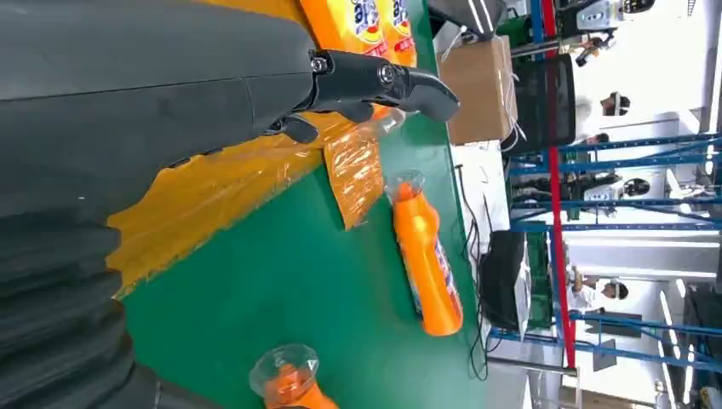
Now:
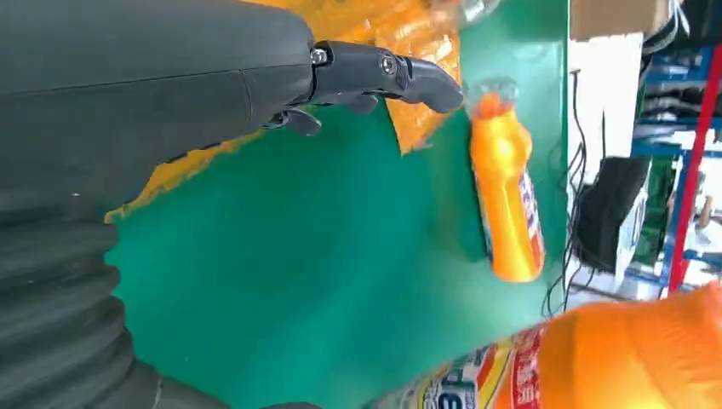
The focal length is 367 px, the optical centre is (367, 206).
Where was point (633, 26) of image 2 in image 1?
[491, 133]
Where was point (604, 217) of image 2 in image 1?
[501, 278]
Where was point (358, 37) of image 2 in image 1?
[312, 145]
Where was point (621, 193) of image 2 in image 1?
[510, 256]
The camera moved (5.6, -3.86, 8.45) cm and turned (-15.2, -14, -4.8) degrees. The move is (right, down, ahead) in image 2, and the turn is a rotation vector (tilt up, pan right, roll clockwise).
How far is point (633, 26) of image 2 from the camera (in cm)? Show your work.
Same point in image 1: (491, 133)
Lens distortion: small
Without the rotation = (491, 133) rotated by (15.2, 14, 4.8) degrees = (634, 23)
Disparity in y = 23 - 26 = -3 px, too small to triangulate
Depth by eye ≈ 58.7 cm
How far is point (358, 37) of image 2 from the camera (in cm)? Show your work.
Same point in image 1: (312, 145)
Lens distortion: small
Without the rotation = (312, 145) rotated by (15.2, 14, 4.8) degrees = (412, 37)
Disparity in x = 412 - 358 = 54 px
Pixels from centre = 412 - 367 = 45 px
Depth = (focal length · move right - pixels from centre · move ahead) / disparity = (367 · 5.6 - 45 · 8.45) / 54 = (2055.2 - 380.25) / 54 = 1674.95 / 54 = 31.0 cm
